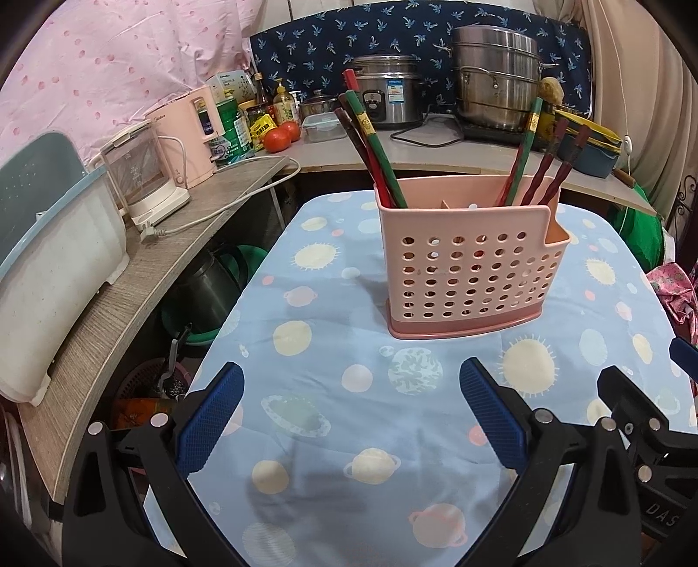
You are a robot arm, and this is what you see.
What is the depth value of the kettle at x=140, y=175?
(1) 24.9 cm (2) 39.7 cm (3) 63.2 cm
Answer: 2
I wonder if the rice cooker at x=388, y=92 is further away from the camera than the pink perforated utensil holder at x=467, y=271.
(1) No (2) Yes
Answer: 2
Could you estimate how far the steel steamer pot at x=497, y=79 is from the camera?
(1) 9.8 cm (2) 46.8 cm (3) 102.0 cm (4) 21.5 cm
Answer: 2
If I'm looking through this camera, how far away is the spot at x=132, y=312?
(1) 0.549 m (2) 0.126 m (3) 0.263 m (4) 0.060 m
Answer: 3
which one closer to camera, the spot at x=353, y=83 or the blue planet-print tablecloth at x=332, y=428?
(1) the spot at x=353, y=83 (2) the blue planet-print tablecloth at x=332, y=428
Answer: 1
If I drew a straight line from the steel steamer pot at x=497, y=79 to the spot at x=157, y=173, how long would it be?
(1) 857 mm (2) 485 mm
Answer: 1
